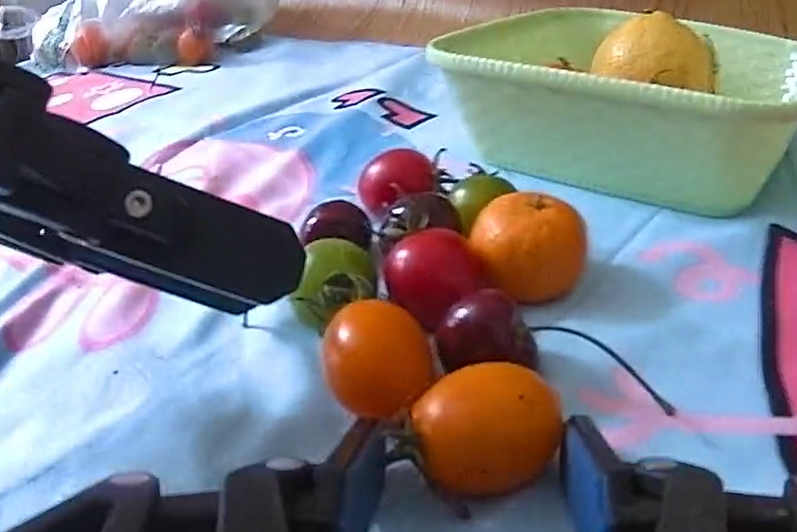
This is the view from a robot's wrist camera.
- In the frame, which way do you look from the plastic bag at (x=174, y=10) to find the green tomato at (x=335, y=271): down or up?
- down
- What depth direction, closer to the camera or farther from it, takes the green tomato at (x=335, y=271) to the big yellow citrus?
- farther
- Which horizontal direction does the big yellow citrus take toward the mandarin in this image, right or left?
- left
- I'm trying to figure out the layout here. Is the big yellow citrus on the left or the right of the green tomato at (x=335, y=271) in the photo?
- right
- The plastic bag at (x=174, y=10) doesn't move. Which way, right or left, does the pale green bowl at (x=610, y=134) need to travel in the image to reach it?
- left
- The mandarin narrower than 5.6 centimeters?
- yes
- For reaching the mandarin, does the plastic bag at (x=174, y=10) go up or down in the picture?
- down
